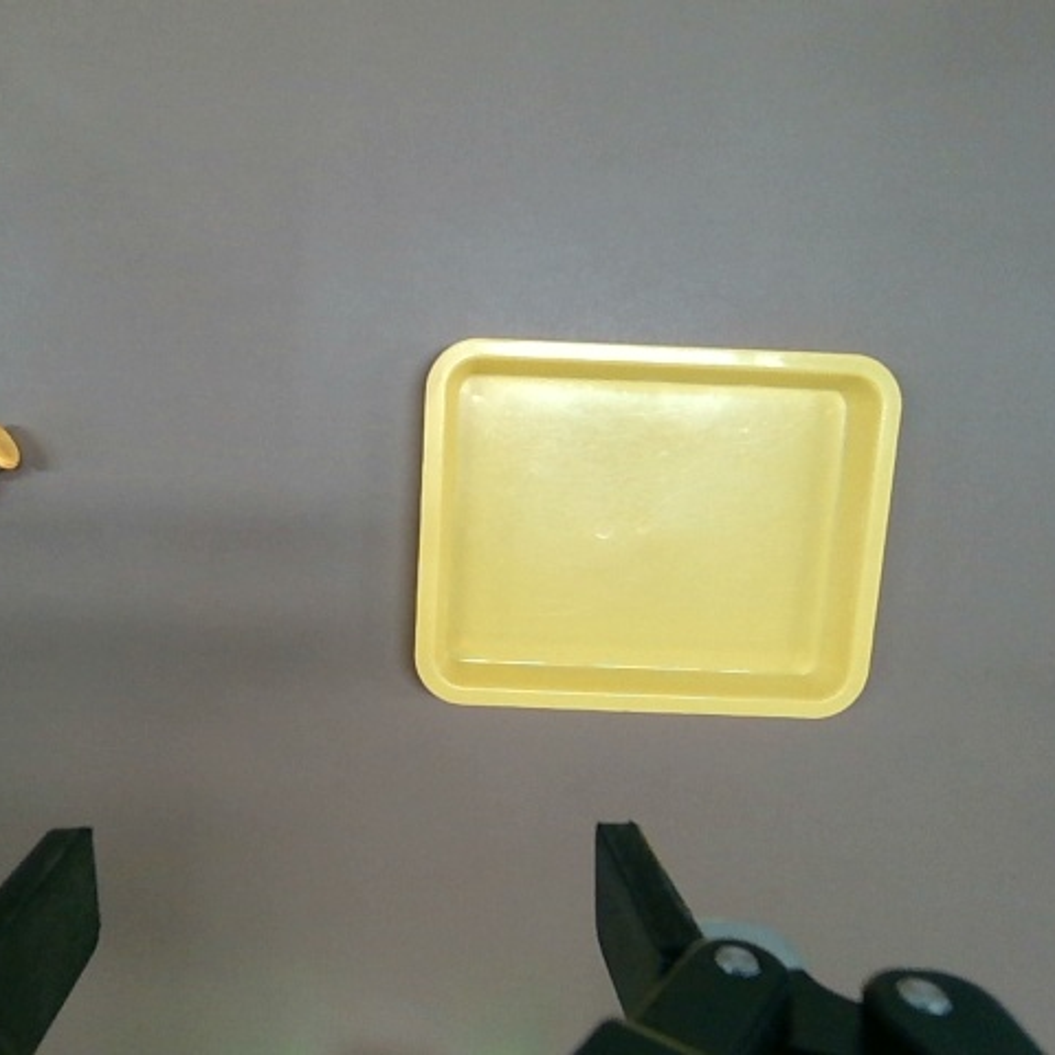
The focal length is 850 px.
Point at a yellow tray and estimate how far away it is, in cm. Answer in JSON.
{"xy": [653, 522], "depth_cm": 63.3}
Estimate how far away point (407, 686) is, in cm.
65.4
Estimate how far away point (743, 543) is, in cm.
63.5
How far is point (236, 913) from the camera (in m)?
0.685
